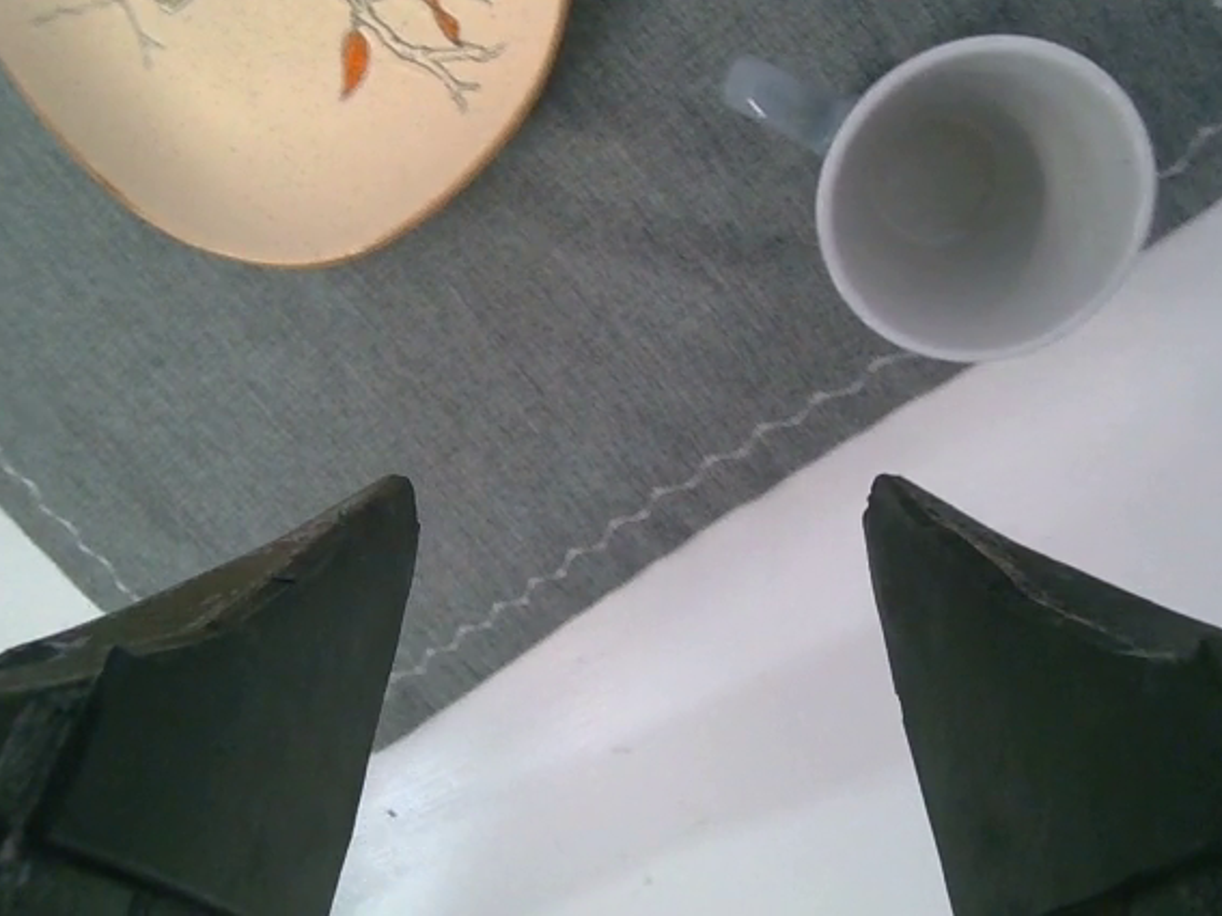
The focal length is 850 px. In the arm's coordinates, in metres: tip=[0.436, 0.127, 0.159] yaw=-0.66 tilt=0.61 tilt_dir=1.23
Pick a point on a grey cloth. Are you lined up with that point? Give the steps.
Grey cloth: pixel (611, 345)
Going straight down, the gripper lands at: (731, 316)
Offset right in the picture ≈ -0.042 m
Offset up in the picture ≈ -0.012 m
Picture right, in the arm's axes = (cos(yaw), sin(yaw)) = (cos(-0.66), sin(-0.66)) = (0.790, -0.613)
Picture up, in the arm's axes = (-sin(yaw), cos(yaw)) = (0.613, 0.790)
Move = offset right × picture right + offset up × picture up = -0.042 × (0.790, -0.613) + (-0.012) × (0.613, 0.790) = (-0.041, 0.016) m
Target = tip + move = (0.436, 0.127) + (-0.041, 0.016) = (0.395, 0.143) m
Distance to move = √((-0.041)² + 0.016²) = 0.044 m
Lined up (within 0.02 m)? 0.044 ≥ 0.02, so no
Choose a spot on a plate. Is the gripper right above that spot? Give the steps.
Plate: pixel (285, 65)
Going straight down, the gripper lands at: (731, 316)
Offset right in the picture ≈ -0.149 m
Offset up in the picture ≈ 0.079 m
Picture right, in the arm's axes = (cos(yaw), sin(yaw)) = (cos(-0.66), sin(-0.66)) = (0.790, -0.613)
Picture up, in the arm's axes = (-sin(yaw), cos(yaw)) = (0.613, 0.790)
Move = offset right × picture right + offset up × picture up = -0.149 × (0.790, -0.613) + 0.079 × (0.613, 0.790) = (-0.069, 0.154) m
Target = tip + move = (0.436, 0.127) + (-0.069, 0.154) = (0.367, 0.281) m
Distance to move = √((-0.069)² + 0.154²) = 0.169 m
Lined up (within 0.02 m)? 0.169 ≥ 0.02, so no
